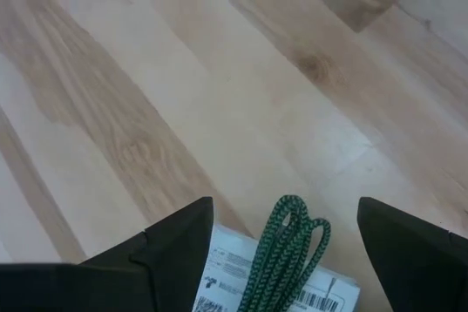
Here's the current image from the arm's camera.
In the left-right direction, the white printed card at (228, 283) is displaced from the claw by 0.026m left.
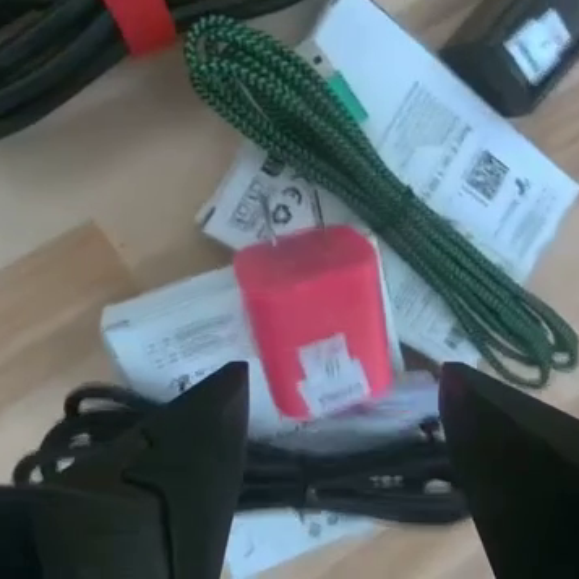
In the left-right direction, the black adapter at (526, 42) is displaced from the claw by 0.057m right.
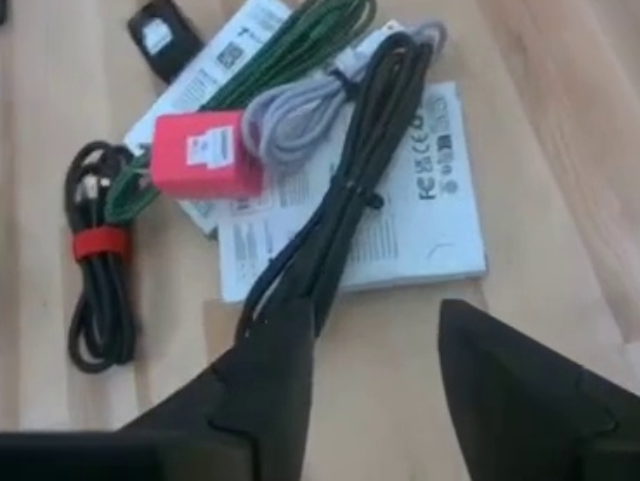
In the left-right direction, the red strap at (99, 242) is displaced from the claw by 0.125m left.
